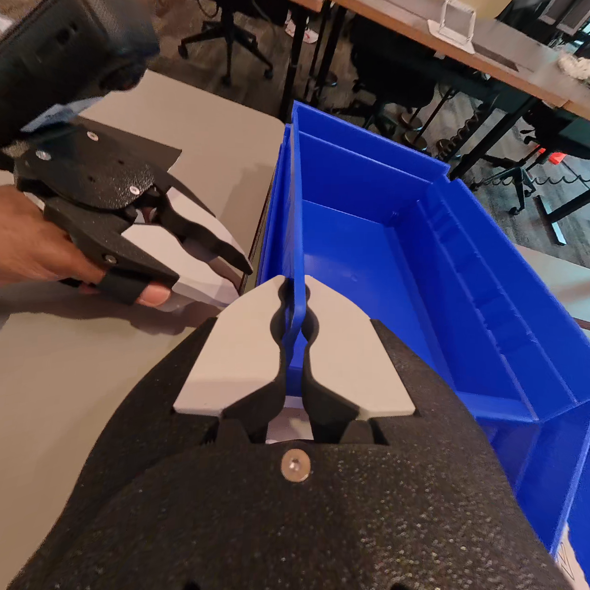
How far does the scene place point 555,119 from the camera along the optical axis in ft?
4.533

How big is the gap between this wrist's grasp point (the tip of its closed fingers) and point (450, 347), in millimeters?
204

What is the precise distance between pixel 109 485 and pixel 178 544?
0.021 metres

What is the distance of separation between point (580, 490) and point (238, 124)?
633 mm

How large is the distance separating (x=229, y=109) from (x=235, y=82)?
6.456ft

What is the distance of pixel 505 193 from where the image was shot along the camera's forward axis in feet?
7.184

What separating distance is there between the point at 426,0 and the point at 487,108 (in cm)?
61.0

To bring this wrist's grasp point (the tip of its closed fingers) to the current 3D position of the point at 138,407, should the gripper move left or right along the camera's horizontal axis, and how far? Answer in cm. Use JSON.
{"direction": "left", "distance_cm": 4.0}

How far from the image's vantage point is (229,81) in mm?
1799

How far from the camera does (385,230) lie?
368 mm

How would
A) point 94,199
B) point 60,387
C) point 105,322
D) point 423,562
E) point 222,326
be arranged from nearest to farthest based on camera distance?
1. point 423,562
2. point 222,326
3. point 94,199
4. point 60,387
5. point 105,322

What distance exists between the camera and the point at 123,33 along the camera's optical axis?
0.101m

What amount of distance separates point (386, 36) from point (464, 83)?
1.452ft

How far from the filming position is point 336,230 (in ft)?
1.085

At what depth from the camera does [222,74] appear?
6.019 feet

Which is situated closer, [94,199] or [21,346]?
[94,199]

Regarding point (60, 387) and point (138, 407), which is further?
point (60, 387)

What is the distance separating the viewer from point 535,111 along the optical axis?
1.517 meters

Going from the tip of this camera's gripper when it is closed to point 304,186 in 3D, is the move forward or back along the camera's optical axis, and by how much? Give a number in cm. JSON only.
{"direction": "forward", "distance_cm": 18.4}

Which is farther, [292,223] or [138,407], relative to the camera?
[292,223]

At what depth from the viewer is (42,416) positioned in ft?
0.608

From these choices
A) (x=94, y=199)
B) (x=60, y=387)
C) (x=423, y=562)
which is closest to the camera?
(x=423, y=562)

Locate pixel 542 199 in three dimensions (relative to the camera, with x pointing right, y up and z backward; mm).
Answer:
(2237, 861, -2234)

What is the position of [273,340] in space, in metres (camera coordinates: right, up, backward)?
(-0.007, -0.015, -0.085)

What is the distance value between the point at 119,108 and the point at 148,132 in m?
0.052

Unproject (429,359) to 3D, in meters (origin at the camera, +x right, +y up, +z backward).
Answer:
(0.138, -0.067, -0.253)

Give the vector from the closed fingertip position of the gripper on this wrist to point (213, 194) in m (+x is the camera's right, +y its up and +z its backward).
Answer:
(-0.103, 0.118, -0.169)
